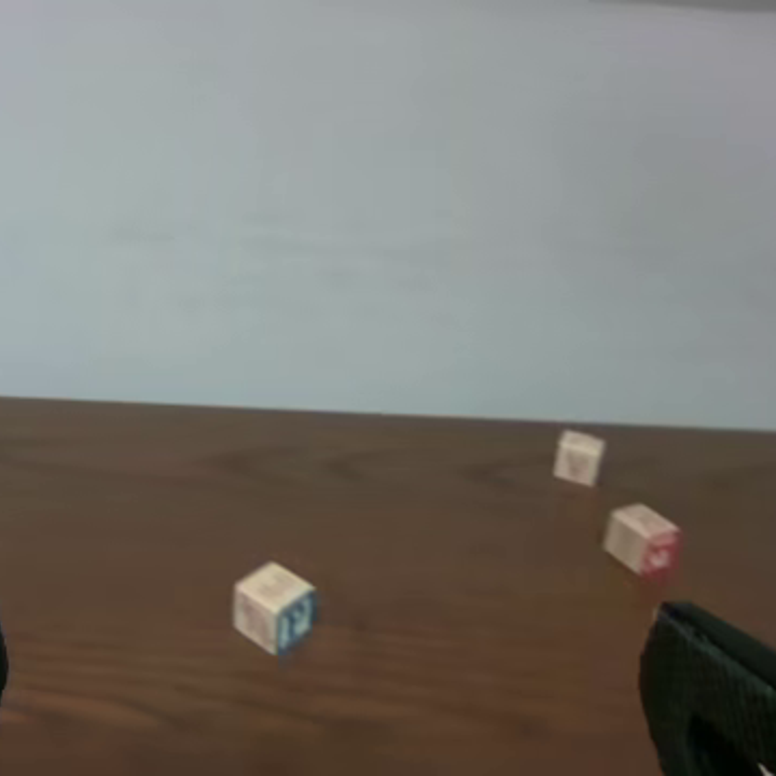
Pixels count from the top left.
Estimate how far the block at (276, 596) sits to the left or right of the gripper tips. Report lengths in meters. left by 0.02
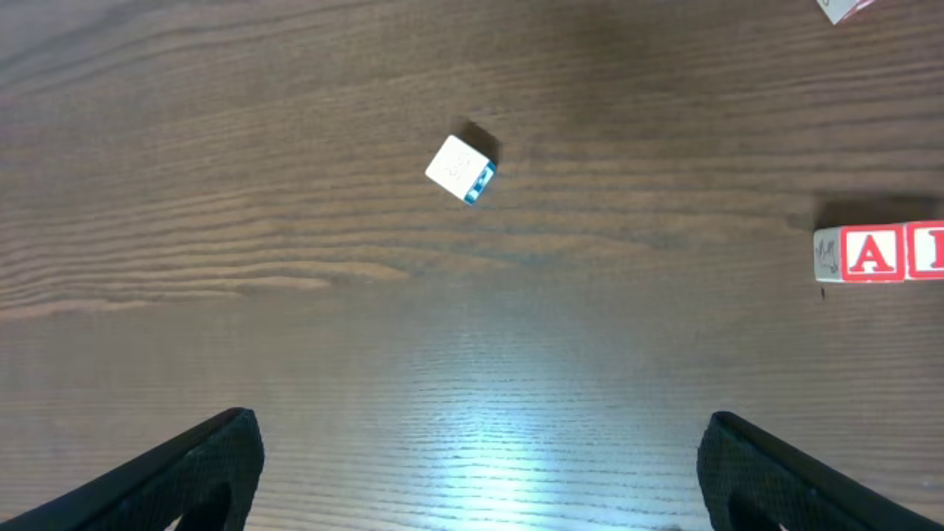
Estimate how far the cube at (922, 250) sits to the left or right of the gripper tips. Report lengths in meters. right by 0.23
